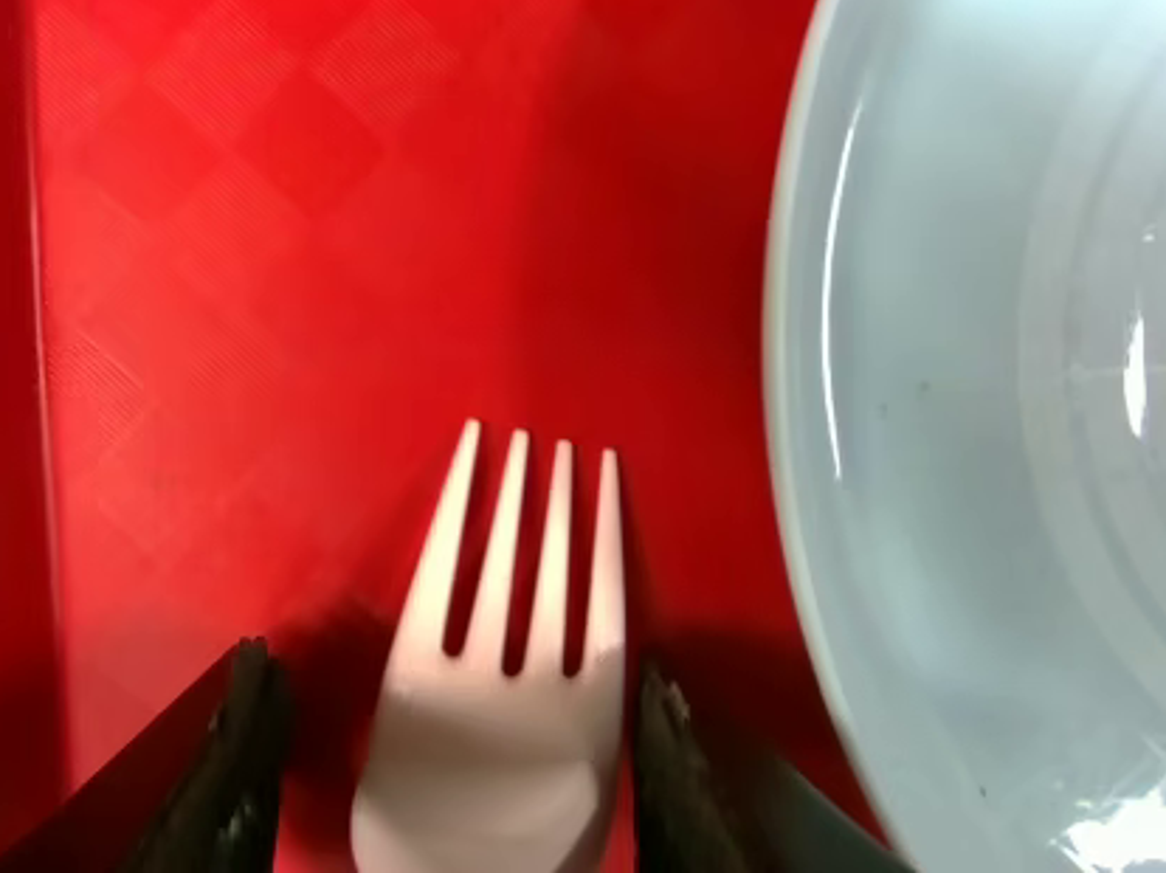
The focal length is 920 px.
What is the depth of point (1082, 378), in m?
0.101
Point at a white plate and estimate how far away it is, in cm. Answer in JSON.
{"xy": [1063, 305], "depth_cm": 10.1}
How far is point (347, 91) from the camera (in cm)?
10.1
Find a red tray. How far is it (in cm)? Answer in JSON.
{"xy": [294, 130], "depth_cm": 10.0}
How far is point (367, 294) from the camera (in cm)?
10.1
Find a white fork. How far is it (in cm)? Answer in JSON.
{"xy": [488, 787], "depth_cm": 9.3}
